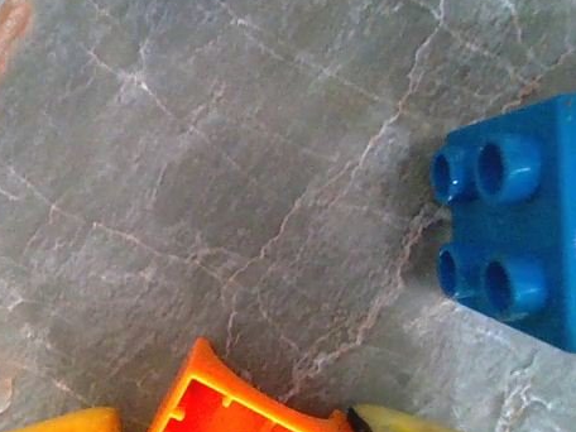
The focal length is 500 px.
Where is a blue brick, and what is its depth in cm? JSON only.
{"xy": [532, 180], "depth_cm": 6.2}
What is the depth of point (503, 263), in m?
0.066
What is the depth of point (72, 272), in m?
0.093
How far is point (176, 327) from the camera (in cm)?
9.4
